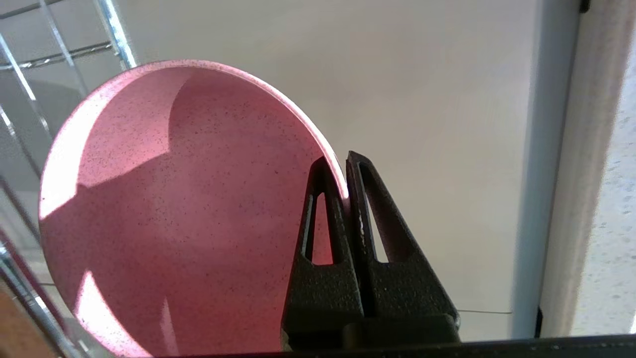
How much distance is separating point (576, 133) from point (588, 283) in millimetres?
114

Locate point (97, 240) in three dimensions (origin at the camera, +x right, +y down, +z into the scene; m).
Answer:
(-0.108, 0.029, 0.158)

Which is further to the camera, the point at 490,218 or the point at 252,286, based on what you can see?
the point at 490,218

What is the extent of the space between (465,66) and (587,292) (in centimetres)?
18.6

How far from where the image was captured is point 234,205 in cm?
17.1

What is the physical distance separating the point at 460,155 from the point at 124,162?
200 millimetres

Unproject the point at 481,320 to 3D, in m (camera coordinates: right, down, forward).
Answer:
(0.142, 0.119, 0.274)

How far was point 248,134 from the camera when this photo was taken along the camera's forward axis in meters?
0.15

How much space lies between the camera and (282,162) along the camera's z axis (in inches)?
6.05

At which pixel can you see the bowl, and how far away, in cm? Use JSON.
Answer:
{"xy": [173, 209], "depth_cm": 17.4}

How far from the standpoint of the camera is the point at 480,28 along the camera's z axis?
0.588 ft

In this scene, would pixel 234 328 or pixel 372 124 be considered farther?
pixel 372 124

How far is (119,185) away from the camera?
16.2 centimetres

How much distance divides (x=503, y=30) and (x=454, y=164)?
8.4 cm

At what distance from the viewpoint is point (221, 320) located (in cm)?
16.3

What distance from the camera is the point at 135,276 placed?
16.5cm

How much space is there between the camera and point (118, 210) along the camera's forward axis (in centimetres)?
16.4

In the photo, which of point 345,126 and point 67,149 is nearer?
point 67,149
